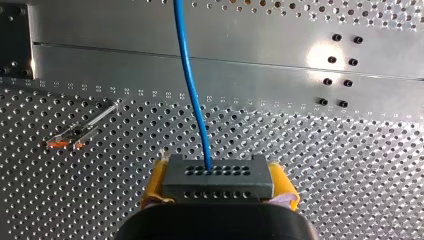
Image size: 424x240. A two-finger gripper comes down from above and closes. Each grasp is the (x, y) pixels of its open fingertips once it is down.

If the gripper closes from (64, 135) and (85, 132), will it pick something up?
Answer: No

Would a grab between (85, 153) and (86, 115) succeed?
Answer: Yes

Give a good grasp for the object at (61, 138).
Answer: [[75, 116], [77, 151]]

